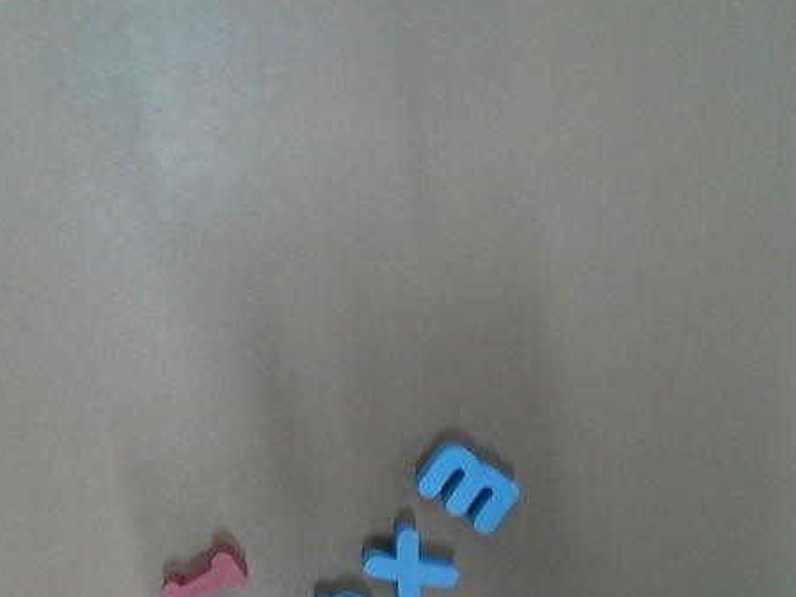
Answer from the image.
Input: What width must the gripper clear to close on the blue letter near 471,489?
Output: 2.3 cm
